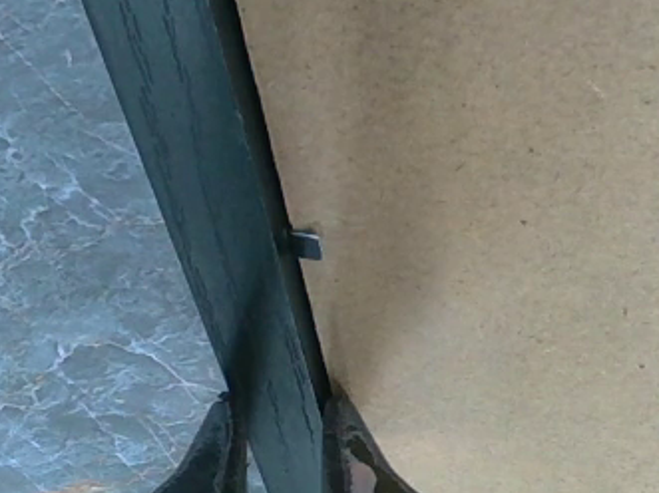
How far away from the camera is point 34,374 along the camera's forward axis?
0.17 metres

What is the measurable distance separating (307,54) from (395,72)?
0.01m

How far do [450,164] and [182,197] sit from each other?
0.04 metres

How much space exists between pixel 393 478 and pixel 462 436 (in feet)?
0.21

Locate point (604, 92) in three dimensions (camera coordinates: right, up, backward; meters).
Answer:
(0.035, 0.019, -0.112)

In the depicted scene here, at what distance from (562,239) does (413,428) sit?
0.05 metres

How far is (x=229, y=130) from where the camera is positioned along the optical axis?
121 millimetres

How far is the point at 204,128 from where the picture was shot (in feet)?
0.40

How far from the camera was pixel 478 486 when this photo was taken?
17.3 centimetres

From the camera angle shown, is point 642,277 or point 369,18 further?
point 642,277

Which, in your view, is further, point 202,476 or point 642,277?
point 642,277

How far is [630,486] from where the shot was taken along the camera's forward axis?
16.7 cm

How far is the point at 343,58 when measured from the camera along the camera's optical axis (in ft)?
0.37

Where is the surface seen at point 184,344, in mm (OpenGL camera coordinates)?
(-27, -18, -159)

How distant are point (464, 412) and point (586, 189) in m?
0.05

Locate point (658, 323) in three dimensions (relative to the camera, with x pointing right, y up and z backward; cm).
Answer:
(5.2, -1.2, -13.7)

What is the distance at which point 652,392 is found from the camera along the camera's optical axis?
148mm

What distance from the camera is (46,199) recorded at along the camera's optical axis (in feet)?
0.45

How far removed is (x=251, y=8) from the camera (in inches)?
4.35

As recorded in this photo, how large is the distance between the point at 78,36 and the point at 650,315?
0.311ft
